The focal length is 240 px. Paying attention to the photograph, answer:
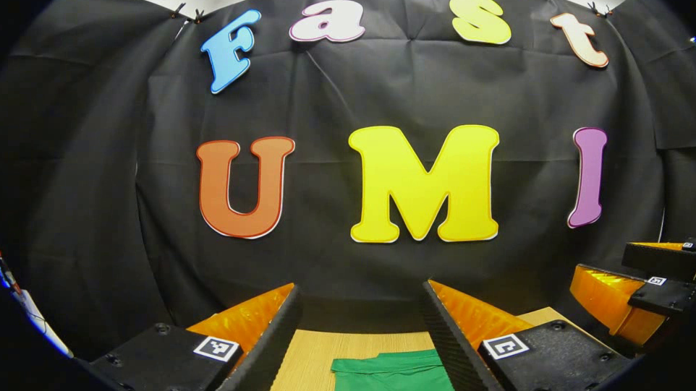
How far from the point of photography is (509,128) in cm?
42.6

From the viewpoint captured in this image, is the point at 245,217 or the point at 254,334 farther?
the point at 245,217

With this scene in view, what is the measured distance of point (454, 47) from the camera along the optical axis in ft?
1.396

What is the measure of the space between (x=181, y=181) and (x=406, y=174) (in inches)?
22.93

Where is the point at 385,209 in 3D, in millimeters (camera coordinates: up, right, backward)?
(-35, 77, -475)

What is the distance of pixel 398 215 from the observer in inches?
18.58

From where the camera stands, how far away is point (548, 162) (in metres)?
0.417

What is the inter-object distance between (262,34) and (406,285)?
0.829 m

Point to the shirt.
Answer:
[393, 384]

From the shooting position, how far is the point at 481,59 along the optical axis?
420 mm

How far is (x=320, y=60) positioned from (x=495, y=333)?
1.985 feet

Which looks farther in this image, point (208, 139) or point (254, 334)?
point (208, 139)

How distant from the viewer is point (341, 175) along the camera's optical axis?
49.2cm

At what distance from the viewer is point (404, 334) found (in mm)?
557

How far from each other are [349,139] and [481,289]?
1.725 ft

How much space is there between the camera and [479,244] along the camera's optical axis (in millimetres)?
459

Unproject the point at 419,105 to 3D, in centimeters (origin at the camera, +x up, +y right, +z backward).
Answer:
(22.3, 15.3, -45.2)
